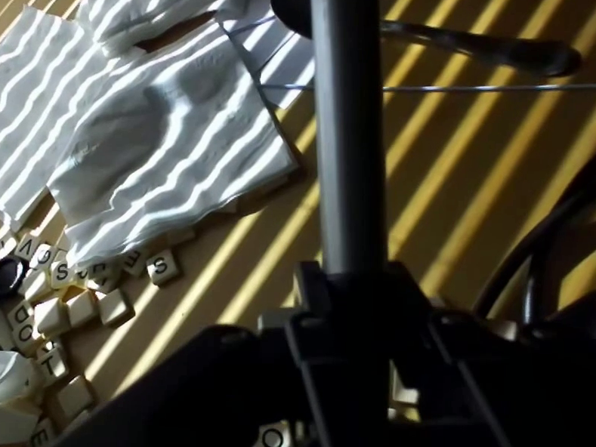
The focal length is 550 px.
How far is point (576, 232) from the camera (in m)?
0.270
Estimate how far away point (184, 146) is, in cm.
38.0
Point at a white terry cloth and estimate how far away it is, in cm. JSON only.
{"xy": [177, 147], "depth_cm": 38.1}
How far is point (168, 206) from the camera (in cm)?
35.7
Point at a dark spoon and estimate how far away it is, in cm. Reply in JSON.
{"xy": [547, 58], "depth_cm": 30.8}
